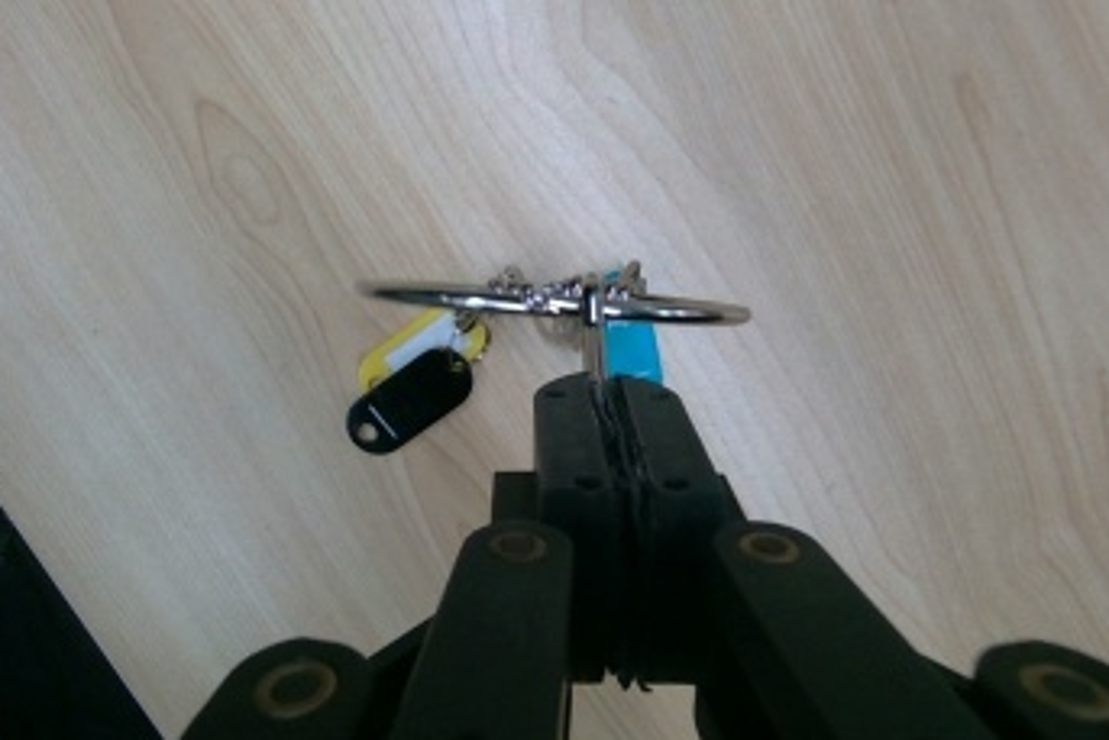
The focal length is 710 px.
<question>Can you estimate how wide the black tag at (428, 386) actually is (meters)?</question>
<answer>Close to 0.020 m.</answer>
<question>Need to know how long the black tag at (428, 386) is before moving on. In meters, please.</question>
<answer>Roughly 0.046 m at its longest.</answer>
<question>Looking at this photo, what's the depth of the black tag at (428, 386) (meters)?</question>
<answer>I'd estimate 0.234 m.</answer>
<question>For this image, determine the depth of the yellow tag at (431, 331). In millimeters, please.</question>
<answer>I'd say 235 mm.</answer>
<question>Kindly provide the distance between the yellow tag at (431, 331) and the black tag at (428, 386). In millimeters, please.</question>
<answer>It comes to 18 mm.</answer>
